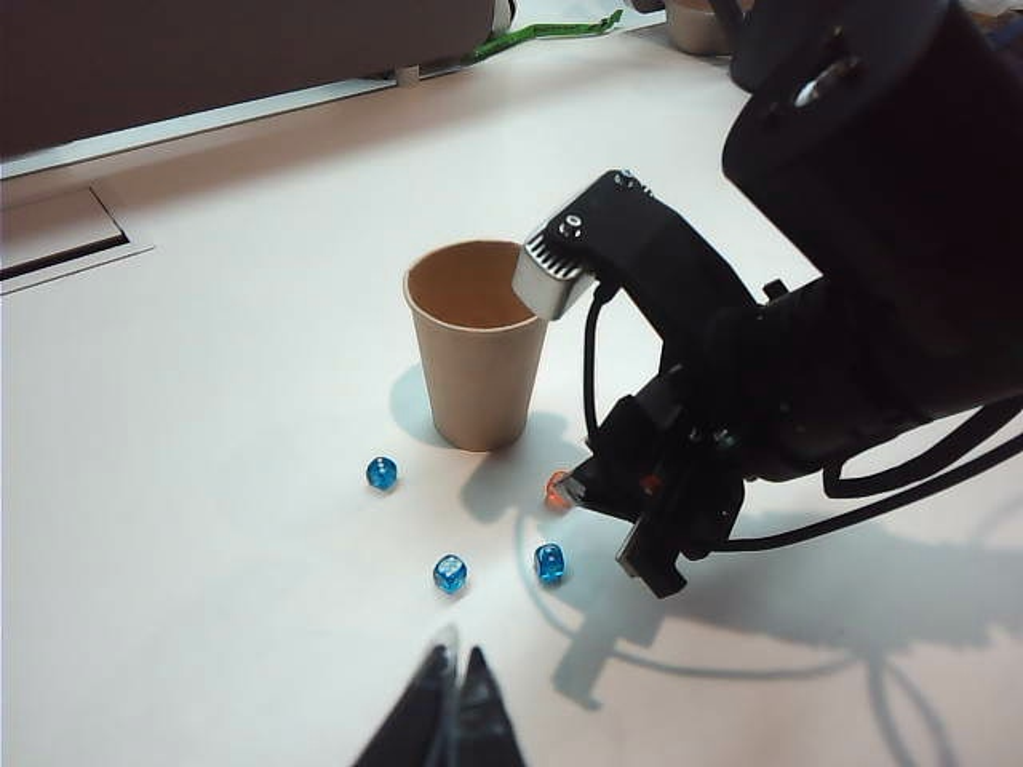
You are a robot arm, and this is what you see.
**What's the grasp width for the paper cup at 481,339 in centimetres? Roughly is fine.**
6cm.

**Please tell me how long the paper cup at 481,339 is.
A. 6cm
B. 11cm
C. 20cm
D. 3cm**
B

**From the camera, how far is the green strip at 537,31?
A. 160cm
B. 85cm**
B

